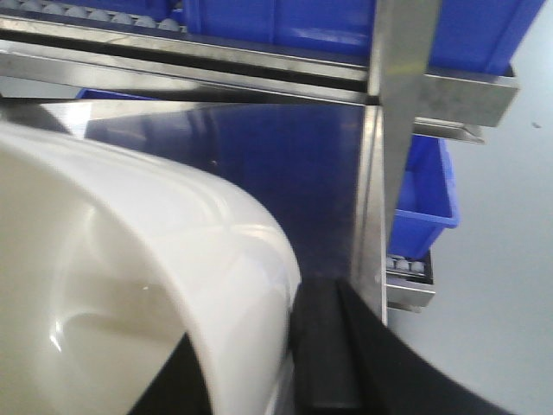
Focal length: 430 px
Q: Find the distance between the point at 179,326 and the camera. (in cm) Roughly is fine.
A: 17 cm.
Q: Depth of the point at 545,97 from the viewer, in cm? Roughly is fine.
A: 185 cm.
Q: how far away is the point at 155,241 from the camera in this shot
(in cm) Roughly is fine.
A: 8 cm.
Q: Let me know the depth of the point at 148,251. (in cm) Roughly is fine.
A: 8 cm.
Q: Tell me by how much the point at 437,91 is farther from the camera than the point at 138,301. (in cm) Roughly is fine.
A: 39 cm.
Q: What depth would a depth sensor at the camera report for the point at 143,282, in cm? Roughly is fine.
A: 18 cm.
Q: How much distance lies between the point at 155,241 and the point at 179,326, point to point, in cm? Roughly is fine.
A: 10 cm.
